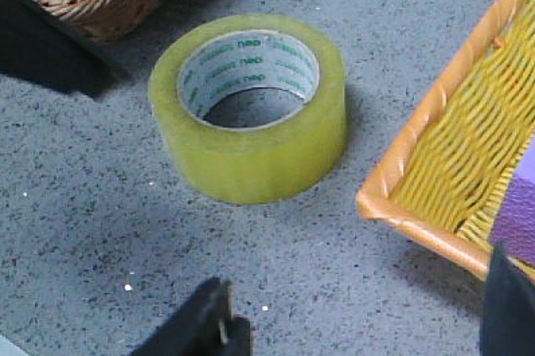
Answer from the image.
Prompt: Determine whether the tape at (264,163) is narrower than 6.8 inches.
Response: Yes.

